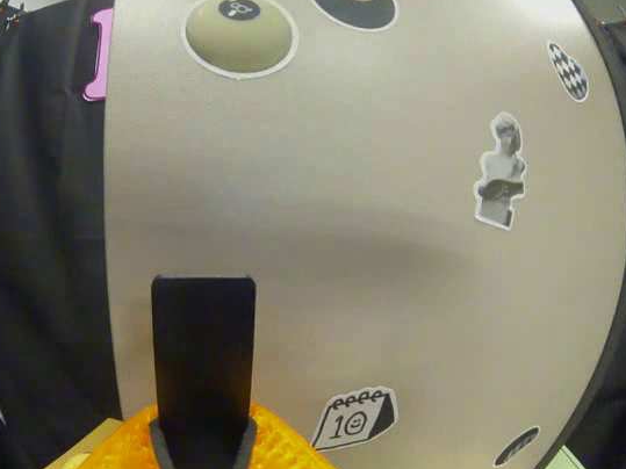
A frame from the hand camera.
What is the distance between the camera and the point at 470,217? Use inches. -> 6.0 in
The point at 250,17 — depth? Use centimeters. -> 12.5 cm
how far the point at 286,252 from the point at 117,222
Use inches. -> 2.4 in
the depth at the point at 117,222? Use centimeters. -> 11.3 cm
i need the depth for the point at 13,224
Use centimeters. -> 49.5 cm
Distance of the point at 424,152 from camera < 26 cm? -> yep
